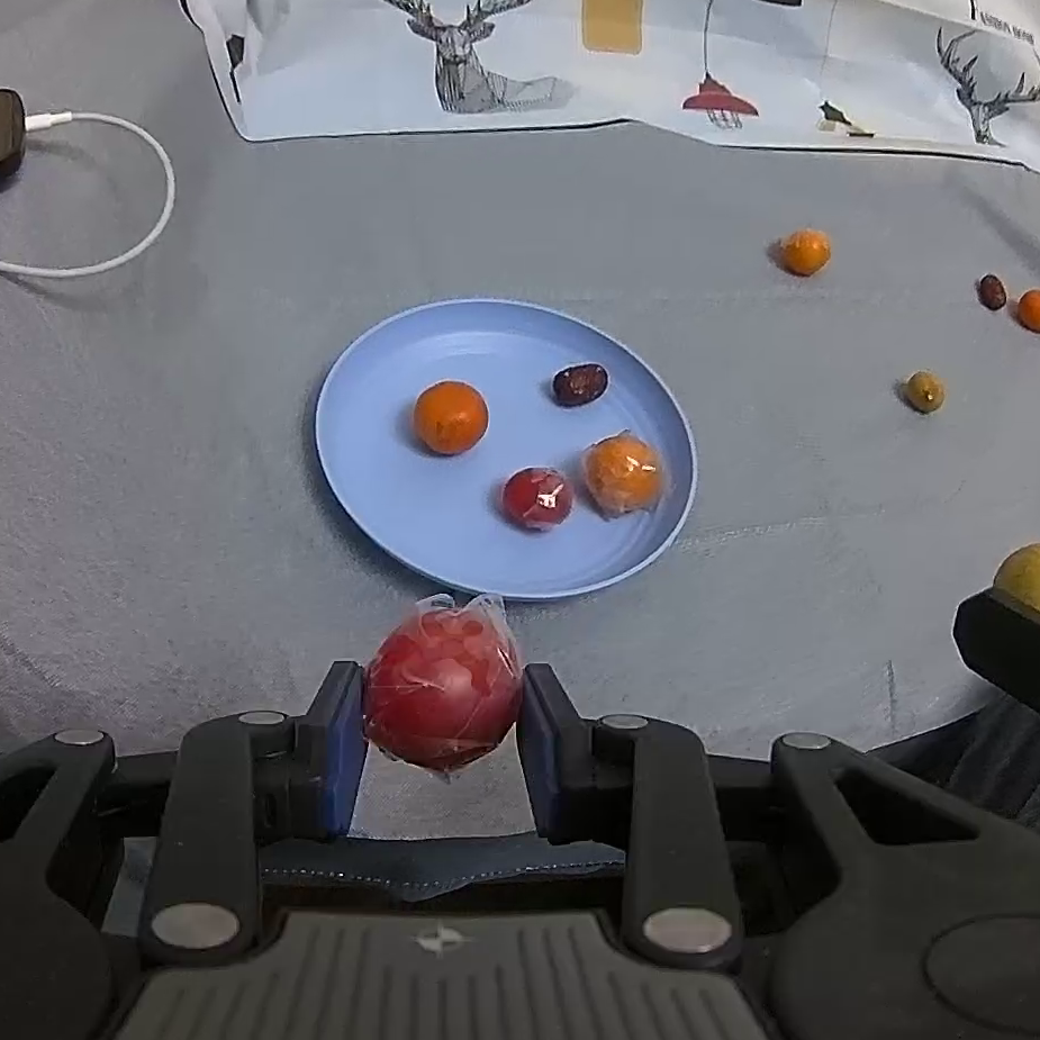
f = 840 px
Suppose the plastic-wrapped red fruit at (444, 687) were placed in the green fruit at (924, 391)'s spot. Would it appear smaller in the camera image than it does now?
yes
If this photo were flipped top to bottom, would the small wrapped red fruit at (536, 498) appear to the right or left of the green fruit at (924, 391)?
left
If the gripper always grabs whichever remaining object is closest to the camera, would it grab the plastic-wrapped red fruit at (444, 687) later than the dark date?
no
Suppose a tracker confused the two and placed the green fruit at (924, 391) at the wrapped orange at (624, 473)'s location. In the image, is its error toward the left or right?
left
